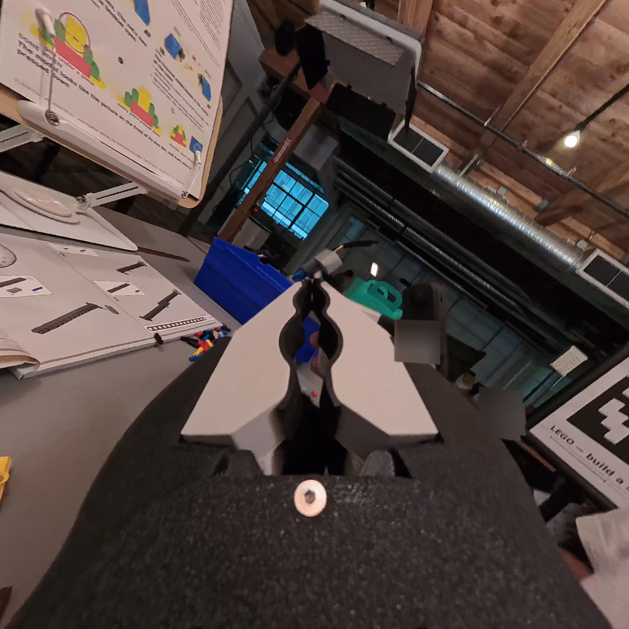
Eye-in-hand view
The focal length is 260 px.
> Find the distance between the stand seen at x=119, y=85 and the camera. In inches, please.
12.9
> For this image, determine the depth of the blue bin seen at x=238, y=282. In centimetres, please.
50.6
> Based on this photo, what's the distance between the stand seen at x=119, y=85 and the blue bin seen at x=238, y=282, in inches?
11.9
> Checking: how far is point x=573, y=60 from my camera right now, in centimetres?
215.1
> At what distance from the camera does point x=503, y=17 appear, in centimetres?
222.0
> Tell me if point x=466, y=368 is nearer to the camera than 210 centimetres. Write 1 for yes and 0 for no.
1
